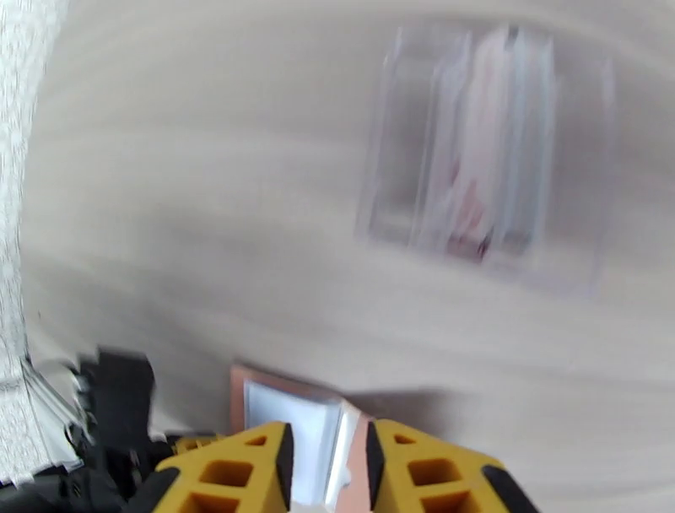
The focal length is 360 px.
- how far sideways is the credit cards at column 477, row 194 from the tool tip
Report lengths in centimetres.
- My estimate is 5.1 cm right.
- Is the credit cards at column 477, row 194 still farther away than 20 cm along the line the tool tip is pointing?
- no
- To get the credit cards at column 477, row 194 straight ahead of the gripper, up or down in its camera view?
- That's a move up.
